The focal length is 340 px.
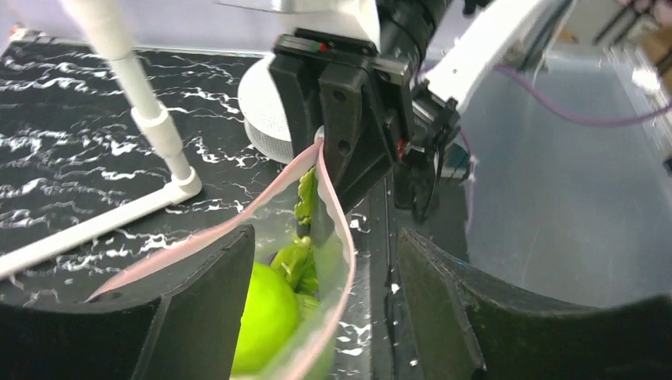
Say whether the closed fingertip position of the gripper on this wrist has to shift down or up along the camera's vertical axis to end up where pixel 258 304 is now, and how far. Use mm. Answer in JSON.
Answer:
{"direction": "down", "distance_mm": 51}

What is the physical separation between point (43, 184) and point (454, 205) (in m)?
0.646

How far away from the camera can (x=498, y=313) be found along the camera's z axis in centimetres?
6.1

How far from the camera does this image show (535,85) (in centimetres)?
68.8

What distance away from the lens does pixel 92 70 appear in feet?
2.111

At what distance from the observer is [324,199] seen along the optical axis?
0.671ft

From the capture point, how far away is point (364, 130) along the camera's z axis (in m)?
0.207

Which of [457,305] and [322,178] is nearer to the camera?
[457,305]

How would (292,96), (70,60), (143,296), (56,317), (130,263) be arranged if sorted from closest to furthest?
1. (56,317)
2. (143,296)
3. (292,96)
4. (130,263)
5. (70,60)

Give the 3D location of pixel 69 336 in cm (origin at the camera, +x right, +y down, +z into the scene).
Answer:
(-3.6, 2.0, 4.7)

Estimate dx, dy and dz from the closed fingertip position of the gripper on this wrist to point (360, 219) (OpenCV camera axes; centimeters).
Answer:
(4.9, 2.3, 37.7)

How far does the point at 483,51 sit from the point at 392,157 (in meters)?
0.284

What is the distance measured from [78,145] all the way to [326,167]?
1.814ft

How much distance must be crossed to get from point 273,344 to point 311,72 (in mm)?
163

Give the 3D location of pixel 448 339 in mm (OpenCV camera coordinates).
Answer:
(30, 36, 85)

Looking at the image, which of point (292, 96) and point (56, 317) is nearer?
point (56, 317)

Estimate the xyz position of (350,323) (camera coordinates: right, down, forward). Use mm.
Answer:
(28, 173, 455)

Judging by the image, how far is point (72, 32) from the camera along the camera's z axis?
0.719 m

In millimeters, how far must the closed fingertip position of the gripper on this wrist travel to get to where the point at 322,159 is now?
64

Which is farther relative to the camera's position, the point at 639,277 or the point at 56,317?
the point at 639,277

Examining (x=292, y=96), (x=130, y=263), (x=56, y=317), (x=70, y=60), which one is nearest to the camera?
(x=56, y=317)

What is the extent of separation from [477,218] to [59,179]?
661mm

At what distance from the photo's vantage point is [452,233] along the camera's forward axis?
0.524 m

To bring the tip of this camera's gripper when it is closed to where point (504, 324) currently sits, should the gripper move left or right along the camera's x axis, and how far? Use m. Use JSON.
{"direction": "right", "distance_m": 0.033}

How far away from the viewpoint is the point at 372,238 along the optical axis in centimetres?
51.7

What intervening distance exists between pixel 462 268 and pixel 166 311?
0.075m

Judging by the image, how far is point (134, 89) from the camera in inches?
13.32
